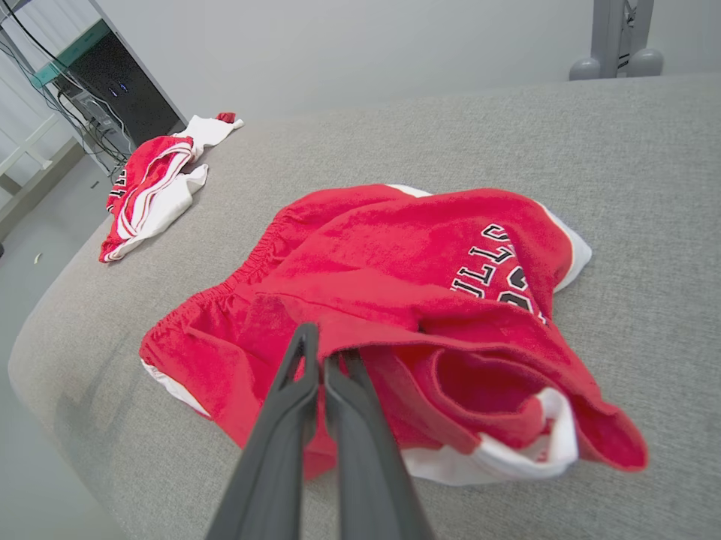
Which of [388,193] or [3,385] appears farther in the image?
[3,385]

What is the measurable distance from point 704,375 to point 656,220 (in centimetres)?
9.0

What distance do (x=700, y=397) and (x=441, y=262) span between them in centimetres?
12.4

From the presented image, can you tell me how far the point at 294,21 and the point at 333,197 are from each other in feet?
1.85

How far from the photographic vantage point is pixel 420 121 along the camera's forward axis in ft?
1.22

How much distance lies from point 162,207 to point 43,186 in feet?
7.51

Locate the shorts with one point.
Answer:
(408,277)

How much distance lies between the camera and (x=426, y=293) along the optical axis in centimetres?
16.6

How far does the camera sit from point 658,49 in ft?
1.71

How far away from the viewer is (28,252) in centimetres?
170.0

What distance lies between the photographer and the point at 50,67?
1228mm

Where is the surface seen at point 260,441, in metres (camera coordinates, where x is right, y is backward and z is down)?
(-0.018, -0.062, 0.031)

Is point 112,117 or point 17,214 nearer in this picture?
point 112,117

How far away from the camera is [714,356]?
0.17m

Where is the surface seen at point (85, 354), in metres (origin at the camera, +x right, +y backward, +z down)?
(-0.282, -0.344, 0.086)

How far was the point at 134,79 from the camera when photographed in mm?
1520

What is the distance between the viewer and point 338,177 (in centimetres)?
35.0

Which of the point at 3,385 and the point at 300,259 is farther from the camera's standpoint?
the point at 3,385
